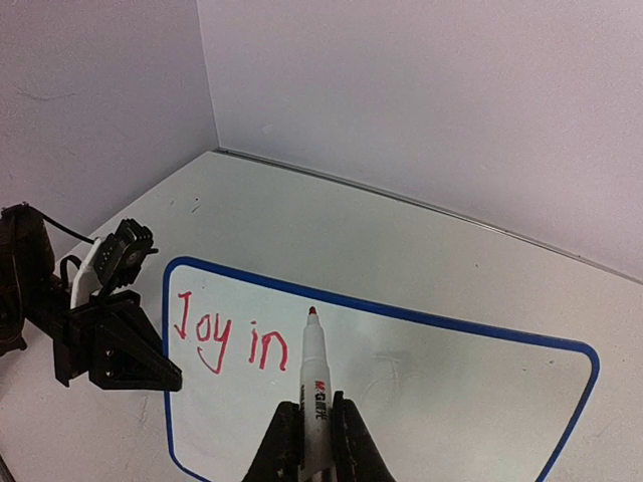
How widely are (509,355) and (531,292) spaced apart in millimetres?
333

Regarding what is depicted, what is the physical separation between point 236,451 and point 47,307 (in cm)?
19.8

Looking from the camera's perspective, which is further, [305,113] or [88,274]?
[305,113]

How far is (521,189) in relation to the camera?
0.508 meters

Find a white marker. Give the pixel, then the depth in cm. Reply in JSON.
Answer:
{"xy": [315, 377], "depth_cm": 9.4}

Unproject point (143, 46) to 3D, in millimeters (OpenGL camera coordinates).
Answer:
(-339, 390, -555)

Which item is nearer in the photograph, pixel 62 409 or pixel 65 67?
pixel 62 409

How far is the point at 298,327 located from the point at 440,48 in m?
0.472

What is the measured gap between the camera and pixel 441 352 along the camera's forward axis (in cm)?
18.0

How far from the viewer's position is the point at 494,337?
0.170m

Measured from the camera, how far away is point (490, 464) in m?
0.177

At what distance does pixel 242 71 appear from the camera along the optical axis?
0.674 metres

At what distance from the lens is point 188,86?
0.700 meters

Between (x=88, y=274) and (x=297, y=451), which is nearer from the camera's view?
(x=297, y=451)

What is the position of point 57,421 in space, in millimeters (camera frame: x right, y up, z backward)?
(-313, -218, -304)

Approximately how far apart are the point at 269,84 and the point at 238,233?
32.7 centimetres

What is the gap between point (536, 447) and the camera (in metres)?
0.167

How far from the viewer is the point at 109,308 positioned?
0.816 ft
